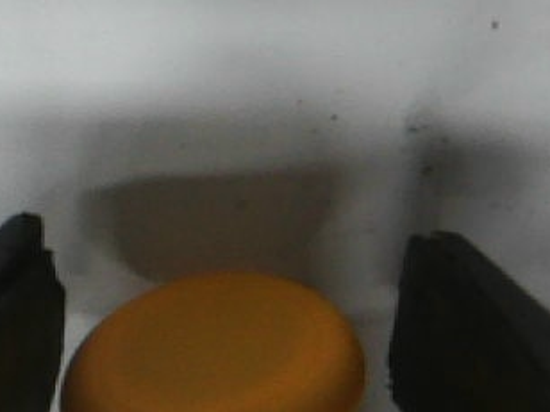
Please tell me the depth of point x=340, y=31 as seen from the camera. 4.7 inches.
At what distance from the camera does point x=329, y=115 appear? Around 4.8 inches.
What's the 3D distance point x=288, y=129 to point x=340, y=31? Straight line: 0.6 inches.
